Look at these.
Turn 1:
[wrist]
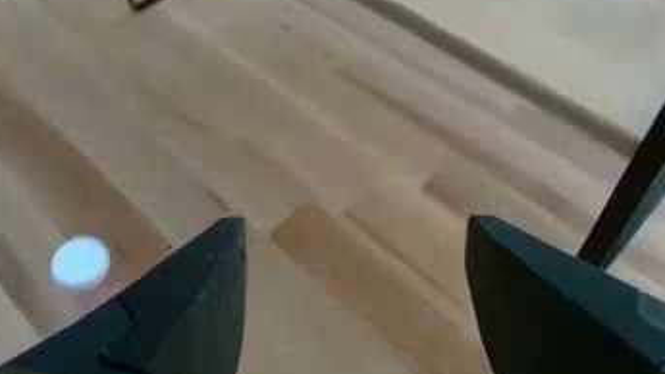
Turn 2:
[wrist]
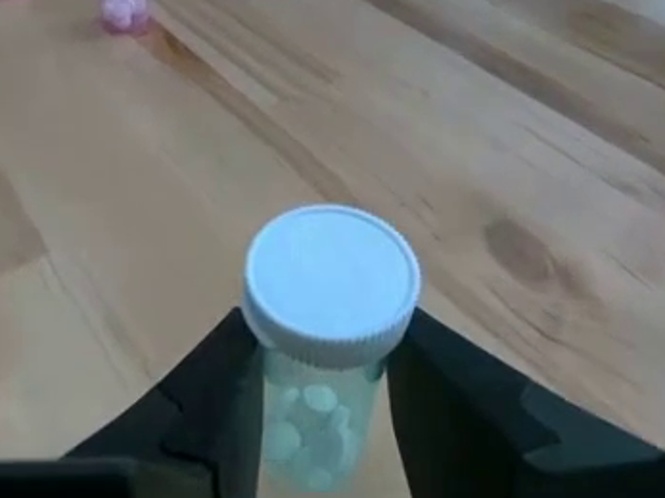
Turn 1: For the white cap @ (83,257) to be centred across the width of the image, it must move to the right.
